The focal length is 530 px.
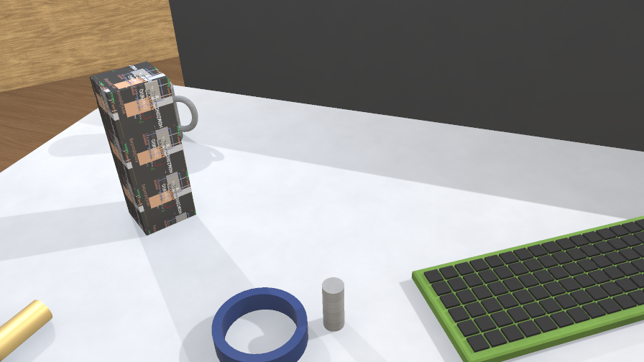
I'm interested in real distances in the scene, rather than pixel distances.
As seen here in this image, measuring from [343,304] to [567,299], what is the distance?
0.236 metres

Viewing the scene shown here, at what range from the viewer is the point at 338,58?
109.1 cm

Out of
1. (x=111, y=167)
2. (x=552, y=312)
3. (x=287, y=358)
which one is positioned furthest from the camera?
(x=111, y=167)

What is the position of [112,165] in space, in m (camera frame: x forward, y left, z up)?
(0.827, 0.324, 0.024)

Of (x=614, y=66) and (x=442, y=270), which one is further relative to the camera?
(x=614, y=66)

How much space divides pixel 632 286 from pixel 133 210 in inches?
23.42

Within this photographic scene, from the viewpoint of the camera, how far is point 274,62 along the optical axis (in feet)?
3.763

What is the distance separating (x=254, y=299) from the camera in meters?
0.569

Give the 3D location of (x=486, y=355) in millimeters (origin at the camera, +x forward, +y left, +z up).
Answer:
(507, -157, -166)

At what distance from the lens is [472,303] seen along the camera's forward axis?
55.7cm

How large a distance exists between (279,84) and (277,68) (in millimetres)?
37

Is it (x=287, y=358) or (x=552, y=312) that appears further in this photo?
(x=552, y=312)

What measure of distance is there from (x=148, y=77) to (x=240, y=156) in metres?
0.255

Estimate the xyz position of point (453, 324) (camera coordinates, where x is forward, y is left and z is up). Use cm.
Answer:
(53.9, -13.3, -14.5)

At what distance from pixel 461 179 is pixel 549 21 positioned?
362 mm

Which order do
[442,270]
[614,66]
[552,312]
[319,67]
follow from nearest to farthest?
[552,312], [442,270], [614,66], [319,67]

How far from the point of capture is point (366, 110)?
1.136m

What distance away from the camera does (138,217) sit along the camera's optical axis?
0.685m

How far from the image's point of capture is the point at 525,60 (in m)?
0.966

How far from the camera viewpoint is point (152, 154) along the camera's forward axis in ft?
2.091

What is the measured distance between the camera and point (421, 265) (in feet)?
2.066

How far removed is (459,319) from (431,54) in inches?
24.30

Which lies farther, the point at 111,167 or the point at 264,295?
the point at 111,167
